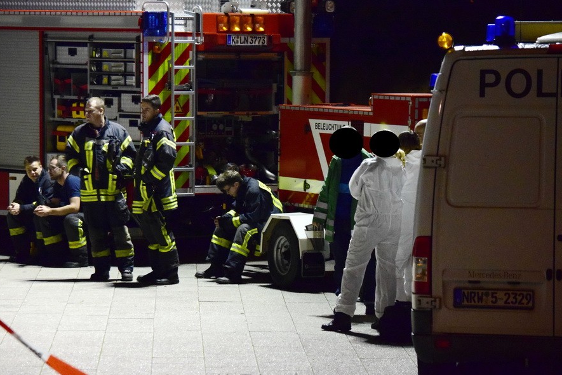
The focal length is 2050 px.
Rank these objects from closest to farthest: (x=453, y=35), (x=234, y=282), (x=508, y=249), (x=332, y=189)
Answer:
(x=508, y=249)
(x=332, y=189)
(x=234, y=282)
(x=453, y=35)

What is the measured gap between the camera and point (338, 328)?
639 inches

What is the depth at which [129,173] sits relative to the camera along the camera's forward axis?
65.9 feet

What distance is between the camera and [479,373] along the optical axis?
13.9m

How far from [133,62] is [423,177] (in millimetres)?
12195

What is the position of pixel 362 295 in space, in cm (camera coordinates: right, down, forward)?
(74, 98, 1868)

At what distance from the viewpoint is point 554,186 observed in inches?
434

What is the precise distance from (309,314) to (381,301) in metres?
1.46

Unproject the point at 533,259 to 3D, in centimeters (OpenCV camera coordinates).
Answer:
(137, 39, 1111)

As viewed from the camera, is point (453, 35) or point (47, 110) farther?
point (453, 35)

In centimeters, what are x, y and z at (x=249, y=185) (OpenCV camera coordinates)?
(-31, -2, 2058)

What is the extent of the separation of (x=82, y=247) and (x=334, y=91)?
37.6 feet

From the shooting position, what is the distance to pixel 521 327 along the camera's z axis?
11154mm

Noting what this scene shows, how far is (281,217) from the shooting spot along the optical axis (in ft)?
65.2

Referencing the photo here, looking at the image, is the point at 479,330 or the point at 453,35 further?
the point at 453,35

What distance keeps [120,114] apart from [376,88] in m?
11.7

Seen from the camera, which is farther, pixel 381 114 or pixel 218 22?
pixel 218 22

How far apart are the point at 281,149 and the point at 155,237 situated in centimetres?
294

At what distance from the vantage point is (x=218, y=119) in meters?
24.5

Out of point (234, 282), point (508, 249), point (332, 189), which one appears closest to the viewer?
point (508, 249)

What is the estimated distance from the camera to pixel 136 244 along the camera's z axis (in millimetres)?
24888

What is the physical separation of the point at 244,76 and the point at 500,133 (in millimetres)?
13941

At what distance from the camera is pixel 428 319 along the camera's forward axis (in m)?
11.2
